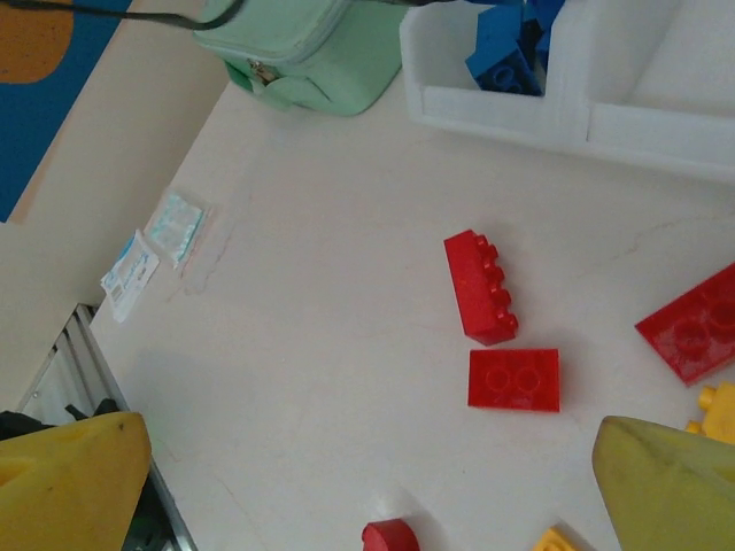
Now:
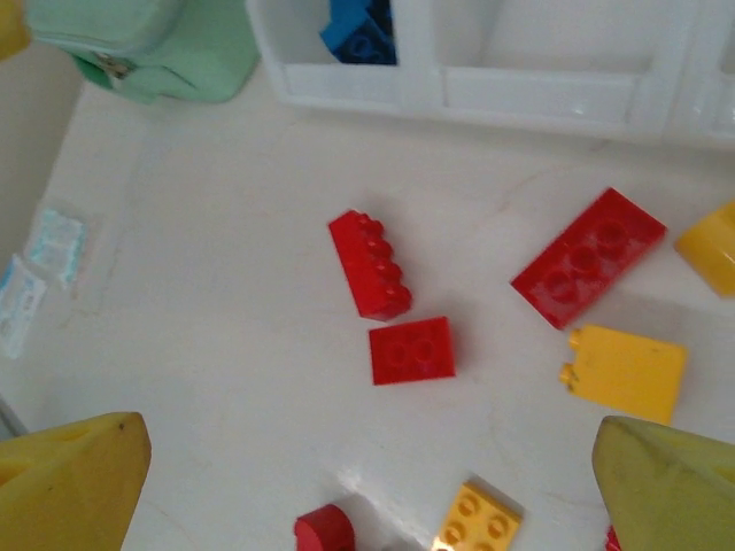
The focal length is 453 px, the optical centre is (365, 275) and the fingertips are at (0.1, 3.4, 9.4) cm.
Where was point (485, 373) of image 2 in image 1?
[591, 416]
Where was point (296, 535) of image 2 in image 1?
[364, 540]
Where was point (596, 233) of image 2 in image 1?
out of view
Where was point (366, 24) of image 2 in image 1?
[513, 55]
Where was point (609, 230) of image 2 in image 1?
out of view
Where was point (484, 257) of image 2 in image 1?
[604, 297]
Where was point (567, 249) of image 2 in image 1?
[705, 301]
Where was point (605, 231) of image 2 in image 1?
out of view
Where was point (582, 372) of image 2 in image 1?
[713, 434]
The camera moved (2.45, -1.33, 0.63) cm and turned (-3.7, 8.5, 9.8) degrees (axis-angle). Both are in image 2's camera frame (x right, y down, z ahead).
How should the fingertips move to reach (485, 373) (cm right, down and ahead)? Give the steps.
In image 1: (591, 416)
Lens distortion: small
Without the rotation = (591, 416) rotated by (3.7, -8.5, -9.8) degrees = (526, 345)
Shift in x = 526 − 485 = 41 px
Pixels from centre = 526 − 365 = 161 px
Depth = (focal length × move right − pixels from centre × move ahead) / shift = (453 × 2.45 − 161 × 0.63) / 41 = (1109.85 − 101.43) / 41 = 1008.42 / 41 = 24.6 cm
Right of the camera = (x − centre x) × depth / focal length = (485 − 365) × 24.6 / 453 = 6.5 cm
Down from the camera = (y − centre y) × depth / focal length = (373 − 275) × 24.6 / 453 = 5.3 cm
Offset = (right, down, depth) − fingertips = (6.5, 5.3, 24.6) − (0.1, 3.4, 9.4) = (6.4, 1.9, 15.2) cm
Between the fingers? no
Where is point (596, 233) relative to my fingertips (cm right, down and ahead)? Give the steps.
In image 1: out of view, so can't triangulate
Estimated depth ≈ 20.7 cm
Right of the camera = (x − centre x) × depth / focal length = (596 − 365) × 20.7 / 453 = 10.6 cm
Down from the camera = (y − centre y) × depth / focal length = (233 − 275) × 20.7 / 453 = -1.9 cm
Offset = (right, down, depth) − fingertips = (10.6, -1.9, 20.7) − (0.1, 3.4, 9.4) = (10.5, -5.3, 11.3) cm
Between the fingers? no
